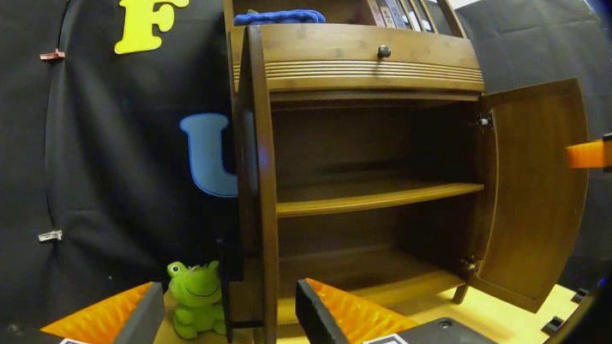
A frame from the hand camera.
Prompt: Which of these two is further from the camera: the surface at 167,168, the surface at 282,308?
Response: That would be the surface at 167,168.

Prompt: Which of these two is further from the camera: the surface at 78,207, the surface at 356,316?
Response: That would be the surface at 78,207.

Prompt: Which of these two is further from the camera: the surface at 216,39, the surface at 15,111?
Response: That would be the surface at 216,39.

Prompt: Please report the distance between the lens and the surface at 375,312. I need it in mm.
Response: It's roughly 111 millimetres from the lens.

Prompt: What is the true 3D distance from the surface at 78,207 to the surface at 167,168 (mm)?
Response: Looks like 375 millimetres.

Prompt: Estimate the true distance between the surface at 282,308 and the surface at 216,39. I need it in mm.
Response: About 978 millimetres, straight-line.

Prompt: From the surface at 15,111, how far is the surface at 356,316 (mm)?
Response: approx 937 millimetres

